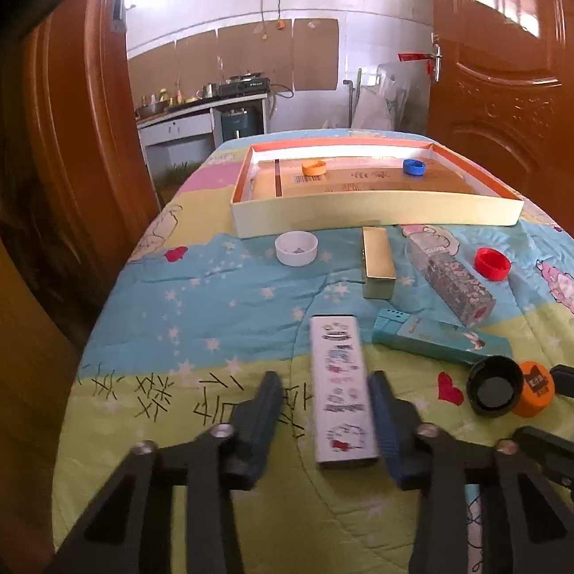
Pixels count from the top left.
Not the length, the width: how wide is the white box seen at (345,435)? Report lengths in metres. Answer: 0.024 meters
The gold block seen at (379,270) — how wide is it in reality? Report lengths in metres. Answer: 0.019 meters
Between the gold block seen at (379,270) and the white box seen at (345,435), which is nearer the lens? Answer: the white box
